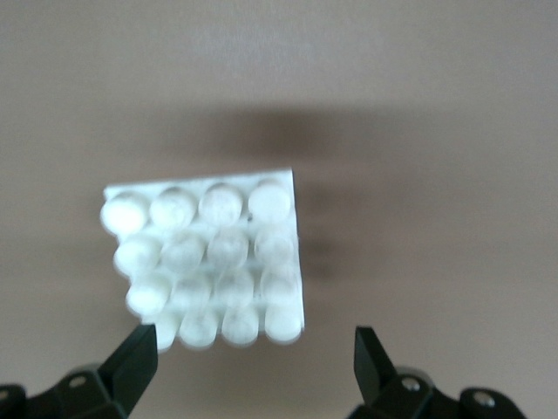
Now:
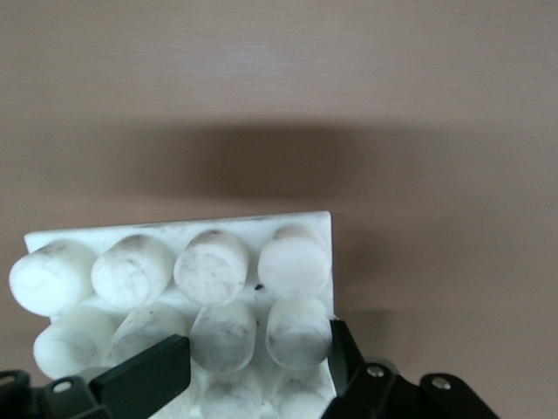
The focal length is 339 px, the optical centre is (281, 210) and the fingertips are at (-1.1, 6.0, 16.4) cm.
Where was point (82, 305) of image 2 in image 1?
[144, 229]
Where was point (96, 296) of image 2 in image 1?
[152, 223]
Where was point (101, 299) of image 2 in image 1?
[155, 225]
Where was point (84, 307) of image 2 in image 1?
[145, 231]
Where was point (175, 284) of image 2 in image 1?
[199, 214]
